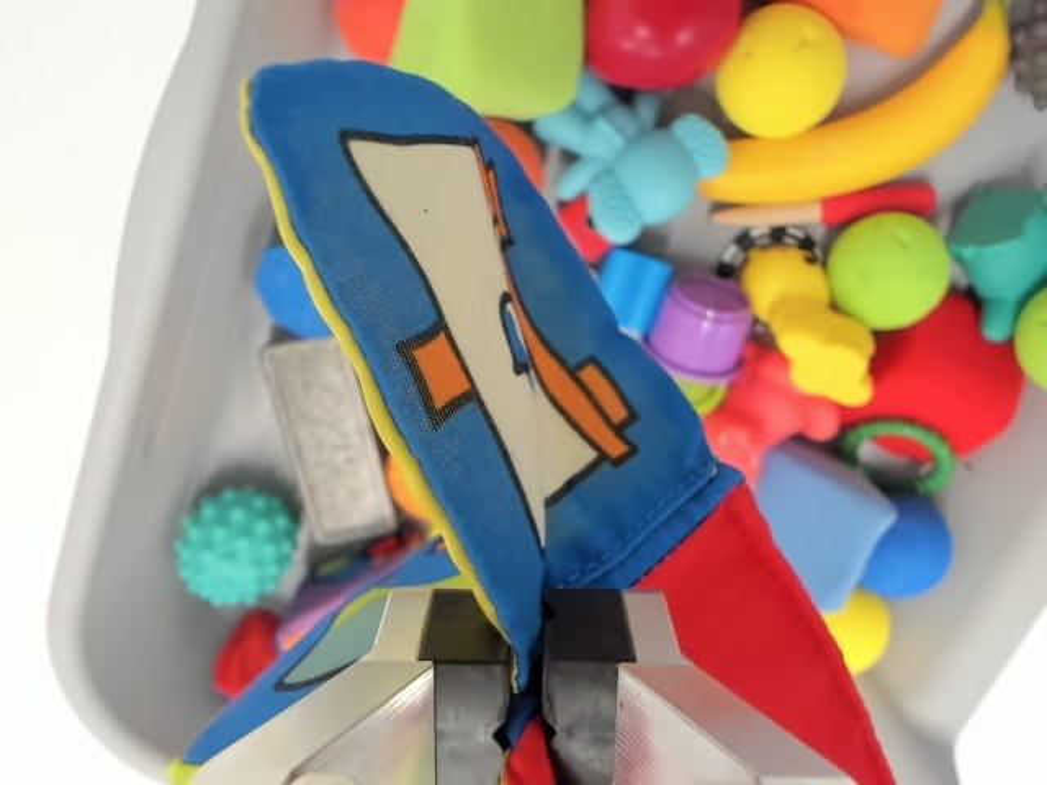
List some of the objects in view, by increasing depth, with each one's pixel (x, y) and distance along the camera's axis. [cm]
1. yellow ball: [784, 71]; 40.0 cm
2. light blue rubber toy: [633, 174]; 41.3 cm
3. yellow toy banana: [880, 143]; 42.5 cm
4. green ball: [887, 270]; 42.7 cm
5. blue ball: [280, 285]; 42.8 cm
6. purple plastic cup: [702, 327]; 43.0 cm
7. gray plastic bin: [182, 404]; 43.9 cm
8. yellow ball: [771, 275]; 44.6 cm
9. teal spiky ball: [238, 545]; 46.8 cm
10. blue ball: [915, 555]; 46.9 cm
11. green toy ring: [944, 465]; 47.6 cm
12. yellow ball: [861, 628]; 48.9 cm

